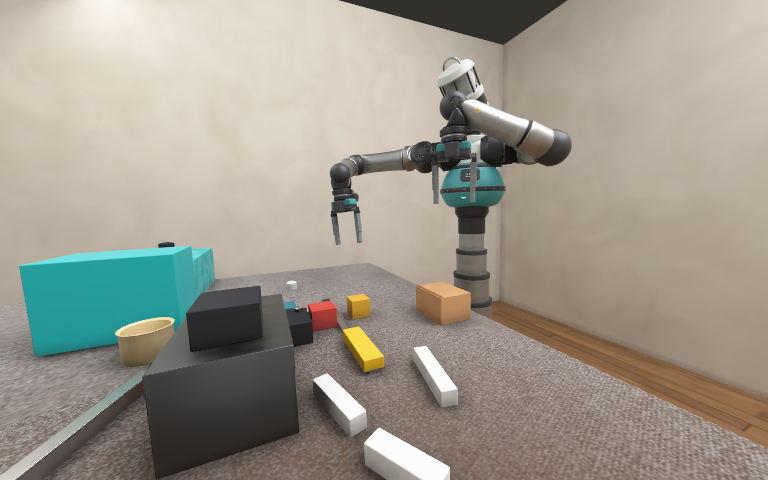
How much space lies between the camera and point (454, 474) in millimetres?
297

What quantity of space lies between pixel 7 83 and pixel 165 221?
97.6 cm

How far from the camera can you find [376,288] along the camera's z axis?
1.005 metres

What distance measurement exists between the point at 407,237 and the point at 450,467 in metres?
2.235

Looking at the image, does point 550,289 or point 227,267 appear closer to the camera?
point 227,267

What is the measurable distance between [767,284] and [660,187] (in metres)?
0.681

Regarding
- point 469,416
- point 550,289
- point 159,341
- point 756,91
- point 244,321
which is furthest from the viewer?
point 550,289

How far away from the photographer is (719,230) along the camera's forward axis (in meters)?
1.533

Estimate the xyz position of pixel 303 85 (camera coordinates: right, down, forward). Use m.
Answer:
(-0.595, -1.142, 2.059)

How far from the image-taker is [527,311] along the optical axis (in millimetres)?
2692

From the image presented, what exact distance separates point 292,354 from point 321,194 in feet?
6.360

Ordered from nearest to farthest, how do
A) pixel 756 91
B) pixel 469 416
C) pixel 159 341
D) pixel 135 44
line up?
1. pixel 469 416
2. pixel 159 341
3. pixel 756 91
4. pixel 135 44

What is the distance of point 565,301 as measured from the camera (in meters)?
2.360

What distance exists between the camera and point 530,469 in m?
0.300

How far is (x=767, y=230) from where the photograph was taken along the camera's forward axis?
1387 millimetres

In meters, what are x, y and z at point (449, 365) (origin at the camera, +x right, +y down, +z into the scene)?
(0.118, 0.226, 0.502)

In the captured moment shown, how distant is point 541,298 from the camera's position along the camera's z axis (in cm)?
256.6

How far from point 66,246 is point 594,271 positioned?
3509mm

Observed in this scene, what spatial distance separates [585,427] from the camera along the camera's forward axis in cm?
35.4

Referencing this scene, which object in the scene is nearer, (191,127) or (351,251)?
(191,127)

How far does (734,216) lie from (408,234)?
76.55 inches

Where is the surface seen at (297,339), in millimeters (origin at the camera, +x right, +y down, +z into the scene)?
(-183, 210, 588)
